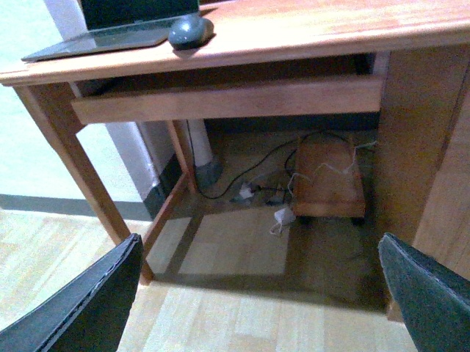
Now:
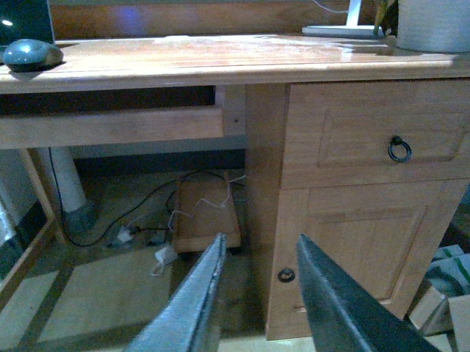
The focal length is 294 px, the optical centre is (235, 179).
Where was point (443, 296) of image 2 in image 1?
out of view
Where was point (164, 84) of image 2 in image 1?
[318, 54]
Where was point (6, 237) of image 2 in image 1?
[153, 185]
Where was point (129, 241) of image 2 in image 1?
[250, 198]
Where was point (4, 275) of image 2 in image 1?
[153, 215]
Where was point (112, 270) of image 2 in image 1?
[235, 223]
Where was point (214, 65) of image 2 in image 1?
[380, 27]
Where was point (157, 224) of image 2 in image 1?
[276, 185]
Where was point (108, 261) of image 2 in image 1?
[231, 214]
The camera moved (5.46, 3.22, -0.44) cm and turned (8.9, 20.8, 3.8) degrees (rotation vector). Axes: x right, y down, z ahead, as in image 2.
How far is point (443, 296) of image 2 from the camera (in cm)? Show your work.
In image 1: out of view, so can't triangulate
Depth by eye ≈ 72.9 cm
